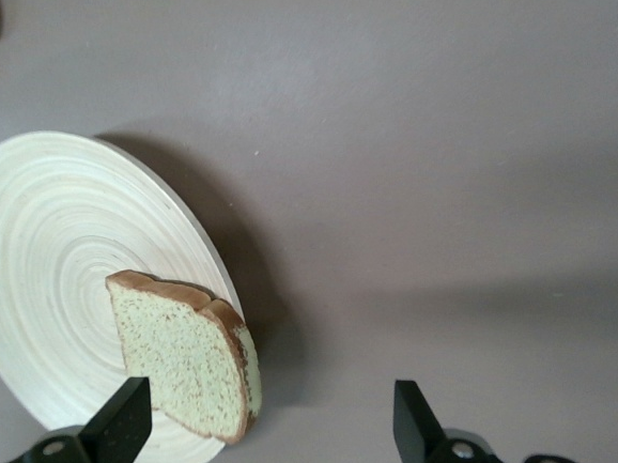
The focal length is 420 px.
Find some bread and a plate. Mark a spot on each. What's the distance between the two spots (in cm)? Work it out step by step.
Bread: at (185, 340), depth ≈ 28.3 cm
Plate: at (61, 212), depth ≈ 33.6 cm
Gap in the image plane ≈ 14.8 cm
Depth gap = 33.6 - 28.3 = 5.3 cm
Distance = √(gap in the image plane² + depth gap²) = √(14.8² + 5.3²) = 15.7 cm
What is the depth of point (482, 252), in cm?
24.6
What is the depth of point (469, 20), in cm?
21.7
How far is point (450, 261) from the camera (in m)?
0.254
